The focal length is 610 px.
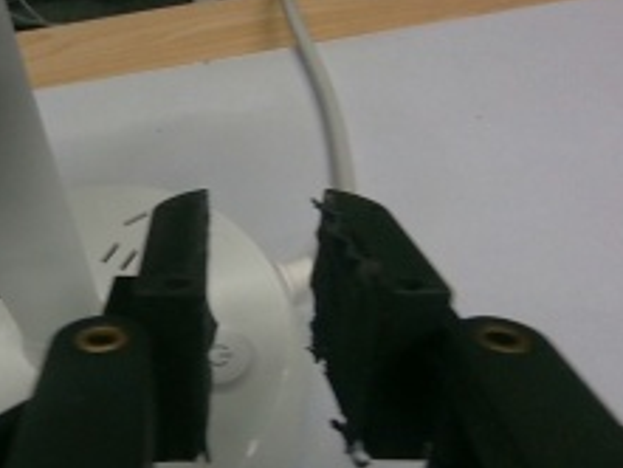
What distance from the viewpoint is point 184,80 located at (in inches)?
11.01

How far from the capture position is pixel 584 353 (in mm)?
193

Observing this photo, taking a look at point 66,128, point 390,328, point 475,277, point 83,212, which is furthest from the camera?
point 66,128

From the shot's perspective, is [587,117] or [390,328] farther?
[587,117]

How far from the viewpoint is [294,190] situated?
234mm

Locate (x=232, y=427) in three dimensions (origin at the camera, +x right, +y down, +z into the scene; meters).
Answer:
(-0.019, 0.045, 0.141)

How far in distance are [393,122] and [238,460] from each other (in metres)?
0.17

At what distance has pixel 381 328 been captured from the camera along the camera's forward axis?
0.08 m

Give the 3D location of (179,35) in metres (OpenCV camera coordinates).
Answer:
(-0.076, -0.114, 0.340)

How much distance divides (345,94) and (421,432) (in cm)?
21.0

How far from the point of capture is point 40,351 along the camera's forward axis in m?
0.14

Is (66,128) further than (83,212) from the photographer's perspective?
Yes

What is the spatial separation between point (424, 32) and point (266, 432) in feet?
0.75

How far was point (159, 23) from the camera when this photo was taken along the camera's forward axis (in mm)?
350

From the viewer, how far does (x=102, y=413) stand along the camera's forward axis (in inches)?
2.32

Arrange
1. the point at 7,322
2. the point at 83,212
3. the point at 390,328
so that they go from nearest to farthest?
the point at 390,328 → the point at 7,322 → the point at 83,212

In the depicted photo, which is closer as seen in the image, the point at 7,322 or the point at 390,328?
the point at 390,328

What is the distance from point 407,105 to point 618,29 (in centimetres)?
11.7

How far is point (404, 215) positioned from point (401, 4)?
18.8 cm

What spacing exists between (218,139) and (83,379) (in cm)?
19.6

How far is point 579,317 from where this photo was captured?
0.20m

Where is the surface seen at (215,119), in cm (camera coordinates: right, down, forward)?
(-4.2, -4.9, 26.1)

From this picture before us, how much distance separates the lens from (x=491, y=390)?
0.219 ft
